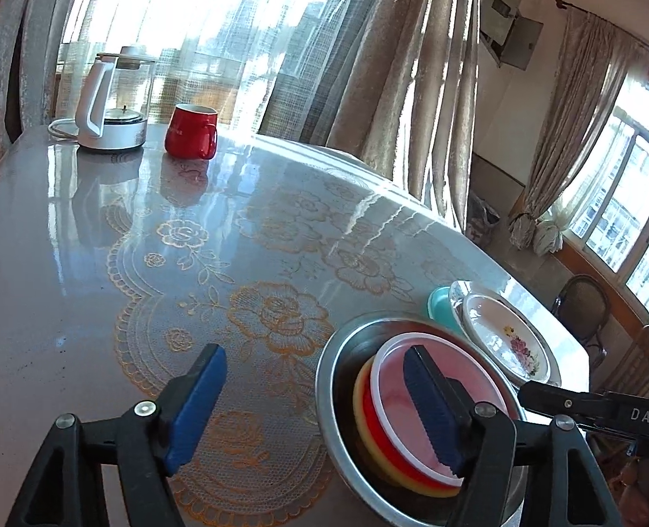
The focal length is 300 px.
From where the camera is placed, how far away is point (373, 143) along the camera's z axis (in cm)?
111.1

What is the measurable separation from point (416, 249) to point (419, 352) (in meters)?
0.427

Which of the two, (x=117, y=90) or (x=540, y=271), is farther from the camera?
(x=540, y=271)

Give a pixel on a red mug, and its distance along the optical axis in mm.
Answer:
(192, 131), 421 mm

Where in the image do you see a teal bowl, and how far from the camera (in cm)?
(438, 305), 34.6 cm

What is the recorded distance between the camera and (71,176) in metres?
0.286

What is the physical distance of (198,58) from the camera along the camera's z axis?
74.6 centimetres

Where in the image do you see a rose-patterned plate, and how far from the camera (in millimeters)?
(507,341), 339 millimeters

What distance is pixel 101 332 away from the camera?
0.164 meters

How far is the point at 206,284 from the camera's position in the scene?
0.819 feet

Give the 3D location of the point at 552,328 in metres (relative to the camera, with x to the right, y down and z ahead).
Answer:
(0.500, 0.140, 0.505)

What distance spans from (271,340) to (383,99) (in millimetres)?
1088

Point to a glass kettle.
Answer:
(114, 102)

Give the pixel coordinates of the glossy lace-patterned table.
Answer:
(72,293)

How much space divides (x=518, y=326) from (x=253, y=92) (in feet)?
3.406

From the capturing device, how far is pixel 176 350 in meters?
0.184

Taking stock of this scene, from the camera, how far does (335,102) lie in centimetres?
103.9

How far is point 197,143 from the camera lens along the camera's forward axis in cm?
43.5

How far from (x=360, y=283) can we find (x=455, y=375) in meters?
0.172

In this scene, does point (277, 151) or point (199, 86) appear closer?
point (277, 151)

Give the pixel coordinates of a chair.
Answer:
(580, 302)

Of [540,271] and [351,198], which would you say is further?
[540,271]

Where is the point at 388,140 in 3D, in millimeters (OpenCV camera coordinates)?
(247, -468, 1058)
